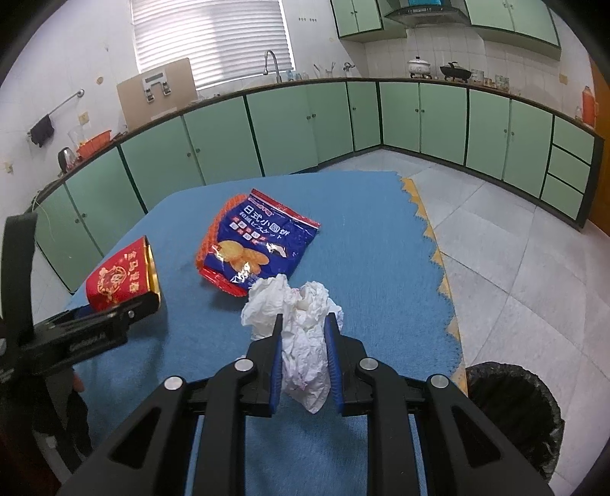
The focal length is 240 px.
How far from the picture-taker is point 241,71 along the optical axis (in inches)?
58.87

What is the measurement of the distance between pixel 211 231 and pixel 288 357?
0.612ft

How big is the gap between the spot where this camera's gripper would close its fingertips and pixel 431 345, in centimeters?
9.0

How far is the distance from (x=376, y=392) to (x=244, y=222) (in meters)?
0.213

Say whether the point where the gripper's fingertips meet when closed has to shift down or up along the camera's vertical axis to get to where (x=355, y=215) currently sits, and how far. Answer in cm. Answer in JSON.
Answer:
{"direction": "up", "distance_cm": 9.1}

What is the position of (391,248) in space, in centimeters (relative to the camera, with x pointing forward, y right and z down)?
(22.1, 8.5, -1.1)

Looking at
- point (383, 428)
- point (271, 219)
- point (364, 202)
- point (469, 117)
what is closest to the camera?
point (383, 428)

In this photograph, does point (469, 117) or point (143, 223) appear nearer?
point (143, 223)

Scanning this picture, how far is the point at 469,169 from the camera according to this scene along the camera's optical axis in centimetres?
149.1

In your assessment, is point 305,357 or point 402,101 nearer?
point 305,357

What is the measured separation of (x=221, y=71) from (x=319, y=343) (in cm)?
221.4

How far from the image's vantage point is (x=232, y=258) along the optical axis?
20.5cm

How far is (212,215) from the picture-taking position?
358 millimetres

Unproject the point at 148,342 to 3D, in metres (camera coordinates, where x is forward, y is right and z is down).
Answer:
(0.180, -0.152, 0.080)

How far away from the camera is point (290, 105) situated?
4.689 feet

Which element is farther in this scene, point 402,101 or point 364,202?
point 402,101

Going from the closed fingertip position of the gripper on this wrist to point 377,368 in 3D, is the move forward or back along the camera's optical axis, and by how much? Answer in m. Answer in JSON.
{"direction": "back", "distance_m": 0.055}

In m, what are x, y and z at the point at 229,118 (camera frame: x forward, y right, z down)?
(1.262, -0.495, -0.913)

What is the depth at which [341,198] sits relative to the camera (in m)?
0.325

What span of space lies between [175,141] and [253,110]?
1.826 feet

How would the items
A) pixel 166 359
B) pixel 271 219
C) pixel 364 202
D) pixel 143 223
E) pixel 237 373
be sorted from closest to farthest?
1. pixel 237 373
2. pixel 166 359
3. pixel 271 219
4. pixel 364 202
5. pixel 143 223

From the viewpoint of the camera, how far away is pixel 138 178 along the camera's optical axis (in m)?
1.102

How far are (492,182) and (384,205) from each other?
72.69 inches

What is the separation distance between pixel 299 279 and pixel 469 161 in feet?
6.604

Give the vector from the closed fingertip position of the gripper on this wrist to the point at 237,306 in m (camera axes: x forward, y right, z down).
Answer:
(0.074, -0.063, 0.006)

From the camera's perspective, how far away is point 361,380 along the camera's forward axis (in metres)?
0.072

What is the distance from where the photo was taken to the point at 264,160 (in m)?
1.566
